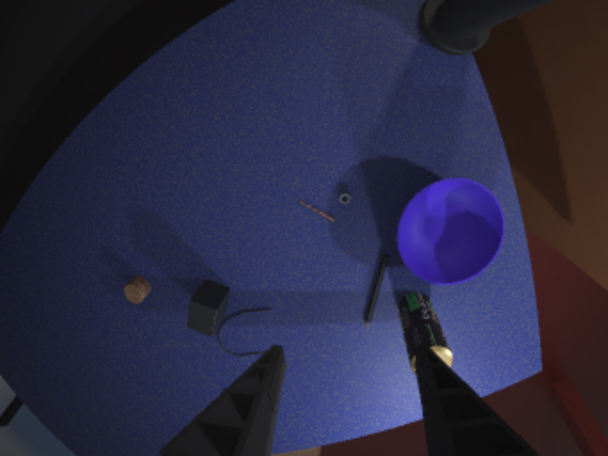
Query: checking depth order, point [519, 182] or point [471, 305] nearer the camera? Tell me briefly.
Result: Looks like point [471, 305].
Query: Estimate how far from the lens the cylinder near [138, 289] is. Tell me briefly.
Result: 473 mm or so.
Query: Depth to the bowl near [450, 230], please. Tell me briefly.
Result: Around 404 mm.
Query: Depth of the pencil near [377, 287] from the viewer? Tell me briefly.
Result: That's 441 mm.
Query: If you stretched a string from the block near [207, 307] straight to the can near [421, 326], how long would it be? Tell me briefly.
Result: That's roughly 287 mm.
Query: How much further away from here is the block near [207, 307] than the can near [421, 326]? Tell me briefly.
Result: 61 mm behind.
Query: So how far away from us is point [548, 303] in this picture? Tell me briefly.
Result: Looks like 1306 mm.
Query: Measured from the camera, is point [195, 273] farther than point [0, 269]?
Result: no
